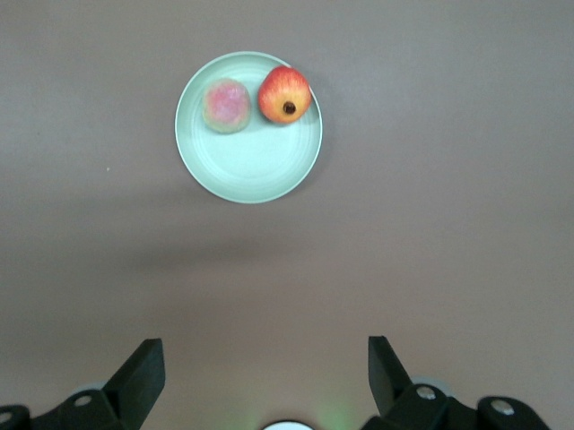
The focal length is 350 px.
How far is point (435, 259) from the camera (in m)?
0.60
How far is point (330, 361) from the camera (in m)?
0.65
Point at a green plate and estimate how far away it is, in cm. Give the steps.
Location: (254, 165)
Opposite edges: (198, 70), (296, 186)
Size in pixels = sqrt((296 - 198)**2 + (186 - 70)**2) = 152 px
Real size ~ 22.6 cm
Distance = focal length * real size / size in pixels = 350 * 22.6 / 152 = 52.0 cm
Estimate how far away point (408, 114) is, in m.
0.55
